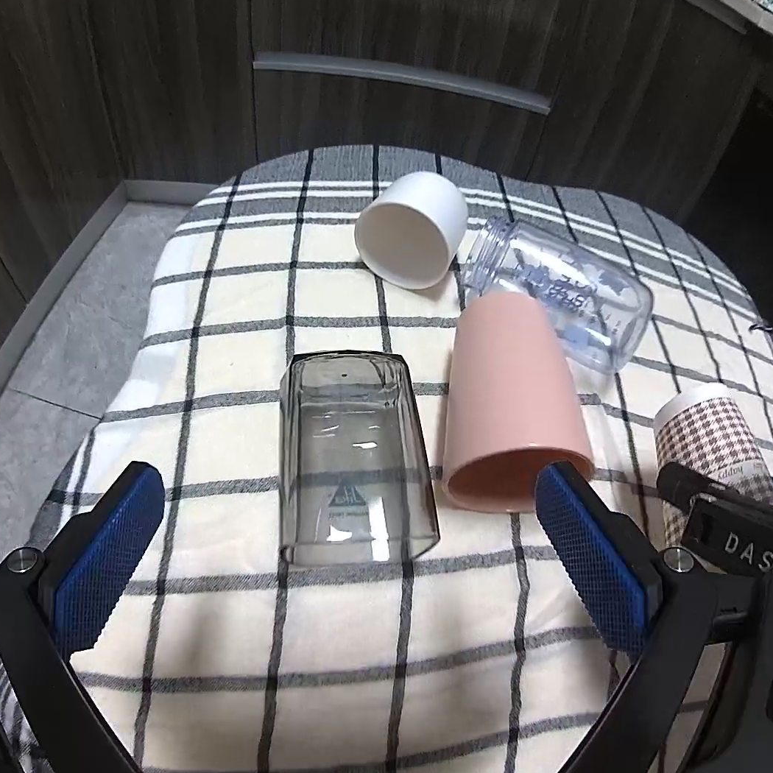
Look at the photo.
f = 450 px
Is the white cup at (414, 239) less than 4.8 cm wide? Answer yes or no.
No

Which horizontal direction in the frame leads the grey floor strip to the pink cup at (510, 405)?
right

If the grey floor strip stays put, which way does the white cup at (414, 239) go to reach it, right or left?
left

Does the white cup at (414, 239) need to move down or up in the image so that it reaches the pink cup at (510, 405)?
down

